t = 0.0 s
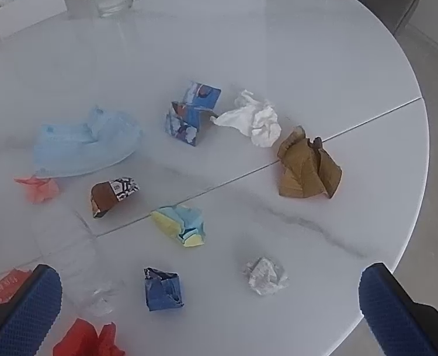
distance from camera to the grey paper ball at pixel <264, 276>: 32cm
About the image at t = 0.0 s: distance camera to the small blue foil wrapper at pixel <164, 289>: 33cm
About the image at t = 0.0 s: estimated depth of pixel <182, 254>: 37cm
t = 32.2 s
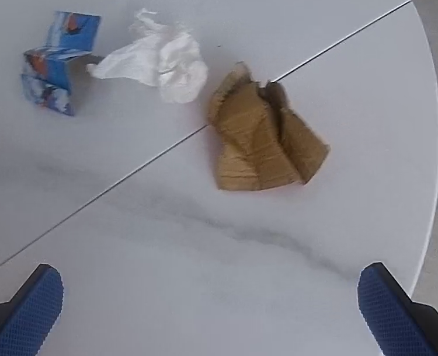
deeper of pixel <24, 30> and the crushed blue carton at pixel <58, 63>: Pixel <24, 30>
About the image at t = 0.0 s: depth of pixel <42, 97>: 57cm
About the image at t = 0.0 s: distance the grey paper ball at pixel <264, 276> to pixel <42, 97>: 49cm
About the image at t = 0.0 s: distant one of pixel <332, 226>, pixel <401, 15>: Pixel <401, 15>
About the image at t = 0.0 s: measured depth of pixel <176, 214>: 38cm
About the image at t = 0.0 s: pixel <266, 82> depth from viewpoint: 53cm
